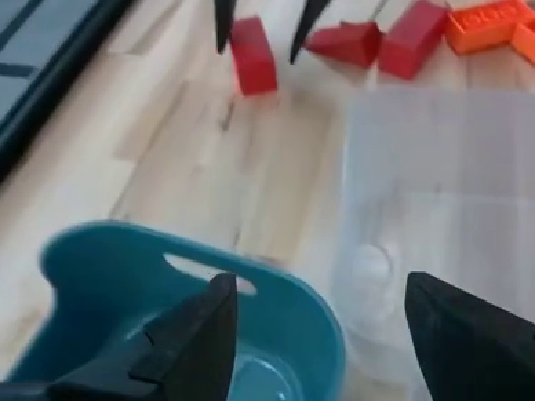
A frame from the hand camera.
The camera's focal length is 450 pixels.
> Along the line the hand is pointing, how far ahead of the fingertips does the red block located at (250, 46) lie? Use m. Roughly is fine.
0.28 m
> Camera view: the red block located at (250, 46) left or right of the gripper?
left
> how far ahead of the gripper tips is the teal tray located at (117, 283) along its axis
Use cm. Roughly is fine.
11 cm
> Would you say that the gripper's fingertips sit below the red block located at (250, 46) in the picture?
yes
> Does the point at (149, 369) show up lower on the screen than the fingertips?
yes
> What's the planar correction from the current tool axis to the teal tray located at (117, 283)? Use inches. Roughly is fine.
4 in to the left and 2 in down
